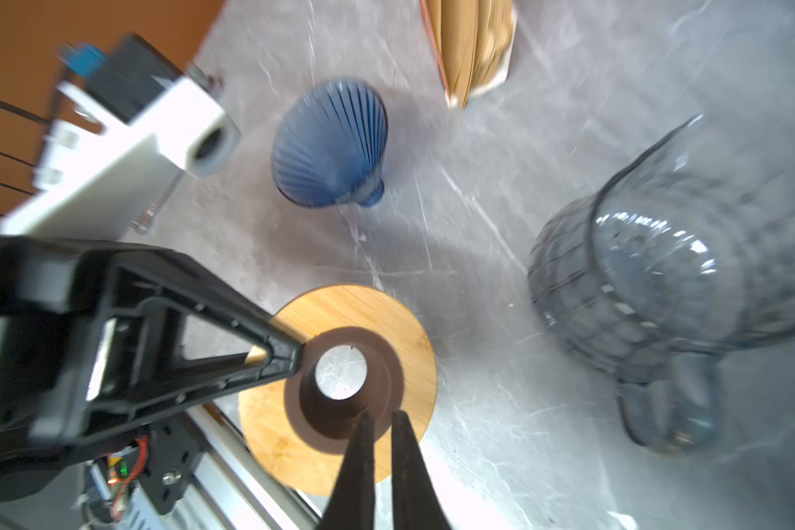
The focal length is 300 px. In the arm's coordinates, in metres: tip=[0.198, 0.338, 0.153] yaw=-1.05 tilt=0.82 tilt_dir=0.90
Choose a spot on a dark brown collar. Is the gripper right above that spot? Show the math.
Dark brown collar: pixel (387, 363)
Spot straight below the gripper: (433, 394)
Error right in the picture ≈ -0.020 m
Error up in the picture ≈ 0.016 m
Picture right, in the arm's axes = (cos(yaw), sin(yaw)) = (cos(-1.05), sin(-1.05)) = (0.498, -0.867)
Picture up, in the arm's axes = (-sin(yaw), cos(yaw)) = (0.867, 0.498)
Move = error right × picture right + error up × picture up = -0.020 × (0.498, -0.867) + 0.016 × (0.867, 0.498) = (0.004, 0.025) m
New position = tip + move = (0.198, 0.338) + (0.004, 0.025) = (0.202, 0.363) m
Distance to move = √(0.004² + 0.025²) = 0.025 m
Lined up (within 0.02 m)? 0.025 ≥ 0.02, so no
